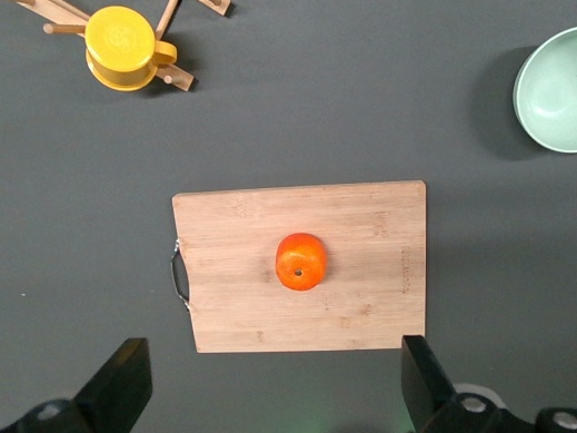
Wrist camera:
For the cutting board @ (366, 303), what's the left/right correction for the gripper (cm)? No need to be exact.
The TCP must translate sideways to align with the cutting board @ (366, 303), by 9 centimeters to the right.

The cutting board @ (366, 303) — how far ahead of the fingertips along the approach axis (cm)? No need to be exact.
The gripper's remaining advance to be level with the cutting board @ (366, 303) is 42 centimeters.

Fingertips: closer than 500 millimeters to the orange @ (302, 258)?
Yes

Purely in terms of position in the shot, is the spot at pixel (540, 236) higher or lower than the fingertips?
The spot at pixel (540, 236) is higher in the shot.

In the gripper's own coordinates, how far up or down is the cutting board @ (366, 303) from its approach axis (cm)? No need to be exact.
For the arm to point straight at the cutting board @ (366, 303), its up/down shift in the gripper frame is 11 centimeters down.

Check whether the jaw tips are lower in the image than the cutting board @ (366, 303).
Yes.

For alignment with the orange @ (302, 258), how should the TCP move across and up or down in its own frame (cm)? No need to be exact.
The in-plane displacement from the gripper axis to the orange @ (302, 258) amounts to 1 centimeter to the right and 4 centimeters down.

